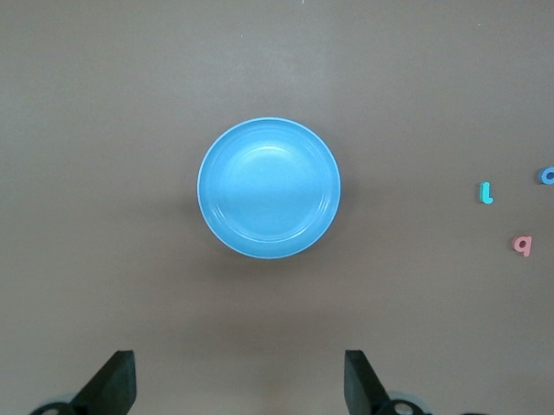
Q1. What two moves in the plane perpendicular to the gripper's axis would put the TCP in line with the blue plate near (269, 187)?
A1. right 18 mm and up 84 mm

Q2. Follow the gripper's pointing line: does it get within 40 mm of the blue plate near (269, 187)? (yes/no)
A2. no

